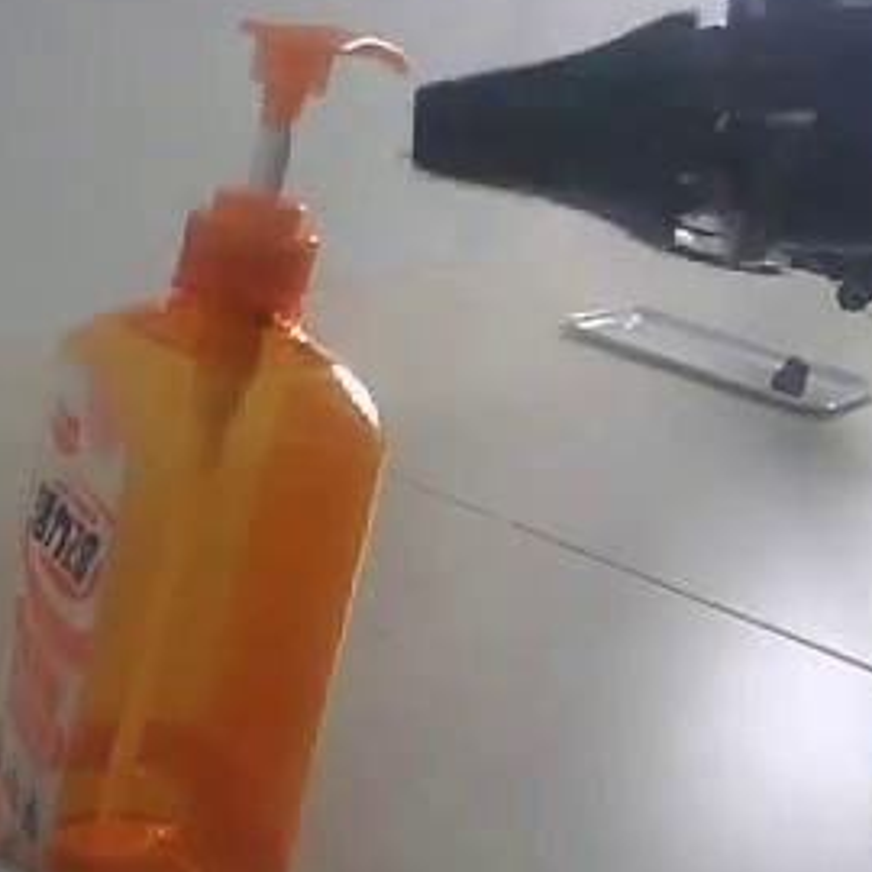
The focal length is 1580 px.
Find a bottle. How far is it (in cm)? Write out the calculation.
Pixel: (185, 579)
Endpoints: (36, 480), (363, 557)
Apparent span = sqrt((363 - 36)**2 + (557 - 480)**2) = 336 px
Physical span ~ 8.1 cm
Distance from the camera = focal length * physical span / apparent span = 1580 * 8.1 / 336 = 38.1 cm
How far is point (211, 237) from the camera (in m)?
0.353
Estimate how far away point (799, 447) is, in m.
1.133
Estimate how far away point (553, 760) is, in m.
0.641
